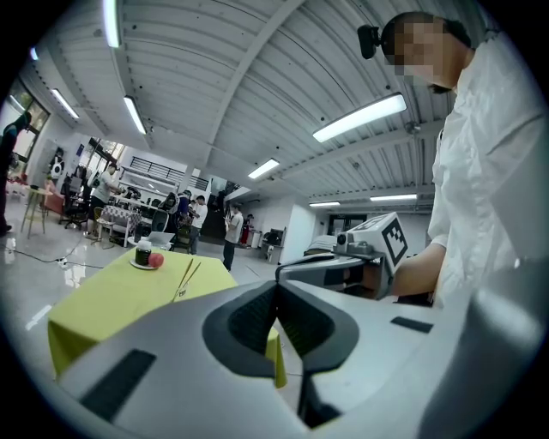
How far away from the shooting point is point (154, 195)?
2593 mm

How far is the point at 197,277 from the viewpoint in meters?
0.502

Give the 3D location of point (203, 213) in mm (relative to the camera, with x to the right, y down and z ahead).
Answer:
(-1713, -109, 2894)

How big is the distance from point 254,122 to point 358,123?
1.363 m

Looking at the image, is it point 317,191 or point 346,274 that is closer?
point 346,274

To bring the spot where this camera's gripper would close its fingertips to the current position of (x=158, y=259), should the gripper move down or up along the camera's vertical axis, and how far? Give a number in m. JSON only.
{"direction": "down", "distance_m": 0.115}

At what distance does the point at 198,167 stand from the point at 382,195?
14.827 feet

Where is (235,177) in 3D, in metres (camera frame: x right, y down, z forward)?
(-1.145, -1.189, 3.599)

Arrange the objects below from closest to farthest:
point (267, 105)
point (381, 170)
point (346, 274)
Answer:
1. point (346, 274)
2. point (267, 105)
3. point (381, 170)

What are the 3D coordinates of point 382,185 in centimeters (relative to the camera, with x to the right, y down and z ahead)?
(240.2, -73.5, 235.0)

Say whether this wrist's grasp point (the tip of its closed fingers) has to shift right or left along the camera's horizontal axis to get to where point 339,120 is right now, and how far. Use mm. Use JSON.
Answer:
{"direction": "right", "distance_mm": 654}

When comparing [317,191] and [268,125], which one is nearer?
[268,125]

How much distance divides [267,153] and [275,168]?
1.813 feet

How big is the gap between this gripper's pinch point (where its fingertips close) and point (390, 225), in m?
0.160

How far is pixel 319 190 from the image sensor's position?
3.478m

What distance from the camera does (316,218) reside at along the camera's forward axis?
13.746 ft

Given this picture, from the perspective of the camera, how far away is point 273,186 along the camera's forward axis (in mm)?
3801

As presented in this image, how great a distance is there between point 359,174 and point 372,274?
2.830m

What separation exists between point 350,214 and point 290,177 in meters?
2.254

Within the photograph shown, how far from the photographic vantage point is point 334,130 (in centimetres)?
120.1

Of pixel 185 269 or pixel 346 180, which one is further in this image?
pixel 346 180

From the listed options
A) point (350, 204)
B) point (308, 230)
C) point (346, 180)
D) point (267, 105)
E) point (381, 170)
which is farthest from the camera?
point (308, 230)

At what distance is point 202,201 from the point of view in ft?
9.517

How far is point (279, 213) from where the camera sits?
4.191 meters

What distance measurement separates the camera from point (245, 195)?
15.422 feet

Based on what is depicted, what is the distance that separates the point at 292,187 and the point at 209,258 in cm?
294.9

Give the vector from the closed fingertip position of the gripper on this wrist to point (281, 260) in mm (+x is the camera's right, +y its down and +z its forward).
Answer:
(203, 1180, 3575)
